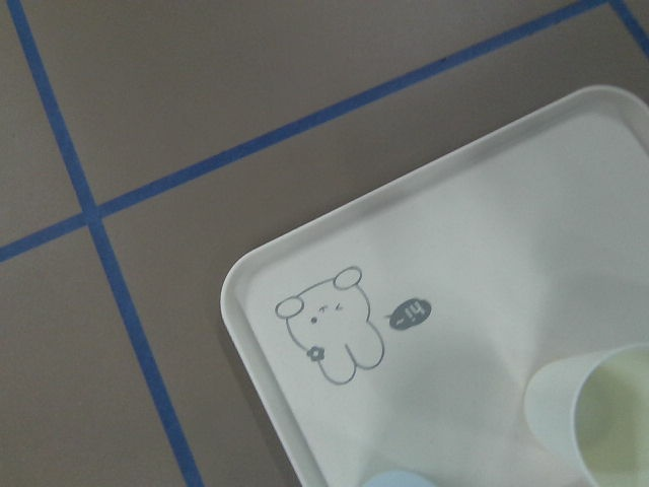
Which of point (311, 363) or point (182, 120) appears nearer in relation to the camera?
point (311, 363)

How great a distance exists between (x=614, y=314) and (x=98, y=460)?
32.7 centimetres

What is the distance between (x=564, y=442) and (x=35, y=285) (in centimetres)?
32.2

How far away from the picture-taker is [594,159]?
1.022ft

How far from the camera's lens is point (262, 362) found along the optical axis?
28.9cm

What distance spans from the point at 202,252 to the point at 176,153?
0.235ft

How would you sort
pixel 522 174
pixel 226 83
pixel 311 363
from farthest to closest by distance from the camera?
pixel 226 83 > pixel 522 174 > pixel 311 363

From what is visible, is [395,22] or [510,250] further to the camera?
[395,22]

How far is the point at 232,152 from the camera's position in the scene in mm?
321

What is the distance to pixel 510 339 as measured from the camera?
0.290 m

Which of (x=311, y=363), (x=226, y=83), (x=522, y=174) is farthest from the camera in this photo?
(x=226, y=83)

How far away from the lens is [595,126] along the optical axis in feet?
1.038

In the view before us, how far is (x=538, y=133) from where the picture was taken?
316 millimetres

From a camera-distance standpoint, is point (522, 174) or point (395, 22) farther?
point (395, 22)

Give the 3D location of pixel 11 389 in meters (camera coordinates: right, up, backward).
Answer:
(-0.196, -0.089, -0.293)

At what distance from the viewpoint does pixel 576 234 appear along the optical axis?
0.302 metres

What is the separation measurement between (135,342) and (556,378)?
24.5 cm

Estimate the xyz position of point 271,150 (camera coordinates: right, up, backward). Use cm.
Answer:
(-3.7, 6.5, -32.1)

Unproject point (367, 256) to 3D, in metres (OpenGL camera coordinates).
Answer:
(0.027, -0.006, -0.302)

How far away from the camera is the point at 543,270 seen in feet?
0.977

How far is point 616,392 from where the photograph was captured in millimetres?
271

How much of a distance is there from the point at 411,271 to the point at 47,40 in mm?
309

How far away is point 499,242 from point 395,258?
0.067 meters
